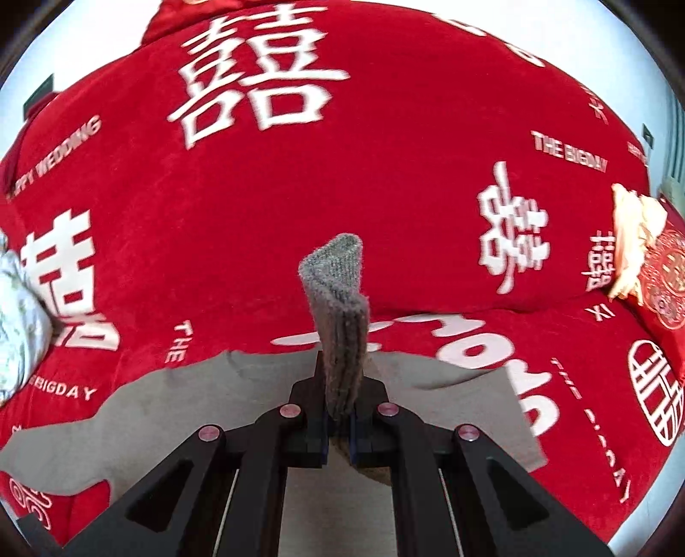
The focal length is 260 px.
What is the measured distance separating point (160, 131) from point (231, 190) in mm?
167

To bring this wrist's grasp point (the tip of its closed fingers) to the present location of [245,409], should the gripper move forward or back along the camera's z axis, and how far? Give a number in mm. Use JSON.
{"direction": "forward", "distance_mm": 144}

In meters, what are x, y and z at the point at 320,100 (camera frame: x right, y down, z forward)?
(-0.019, -0.243, 0.269)

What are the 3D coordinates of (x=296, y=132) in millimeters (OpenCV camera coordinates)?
(-48, -197, 279)

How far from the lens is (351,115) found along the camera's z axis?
28.0 centimetres

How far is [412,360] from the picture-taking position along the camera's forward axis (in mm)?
324

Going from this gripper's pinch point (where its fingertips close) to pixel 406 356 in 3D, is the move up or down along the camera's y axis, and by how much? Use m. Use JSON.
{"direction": "down", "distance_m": 0.046}

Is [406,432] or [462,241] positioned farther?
[462,241]

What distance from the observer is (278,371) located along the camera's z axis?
324mm

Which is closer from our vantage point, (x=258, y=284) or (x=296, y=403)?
(x=296, y=403)

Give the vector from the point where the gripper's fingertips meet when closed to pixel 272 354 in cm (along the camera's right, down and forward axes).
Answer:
(-9.1, 4.9, 22.6)

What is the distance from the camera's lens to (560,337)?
0.37 meters

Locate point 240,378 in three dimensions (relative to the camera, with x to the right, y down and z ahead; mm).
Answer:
(-123, 110, 310)

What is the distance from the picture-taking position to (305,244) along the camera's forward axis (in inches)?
12.53

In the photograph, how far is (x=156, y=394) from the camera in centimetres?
27.4

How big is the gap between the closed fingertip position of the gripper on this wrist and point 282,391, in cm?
19.8

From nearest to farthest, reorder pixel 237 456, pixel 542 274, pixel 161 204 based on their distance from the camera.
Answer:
pixel 237 456 → pixel 161 204 → pixel 542 274

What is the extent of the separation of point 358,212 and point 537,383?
349 millimetres

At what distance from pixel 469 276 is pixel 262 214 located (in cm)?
30.2

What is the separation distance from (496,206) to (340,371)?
39.2 centimetres

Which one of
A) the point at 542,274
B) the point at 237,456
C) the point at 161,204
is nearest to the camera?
the point at 237,456

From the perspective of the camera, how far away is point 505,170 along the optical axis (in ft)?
1.07

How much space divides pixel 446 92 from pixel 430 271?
10.82 inches

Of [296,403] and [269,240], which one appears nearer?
[296,403]

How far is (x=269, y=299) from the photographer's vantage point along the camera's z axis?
35.1cm

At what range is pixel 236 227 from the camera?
0.31 metres

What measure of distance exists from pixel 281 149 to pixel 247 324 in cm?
25.5
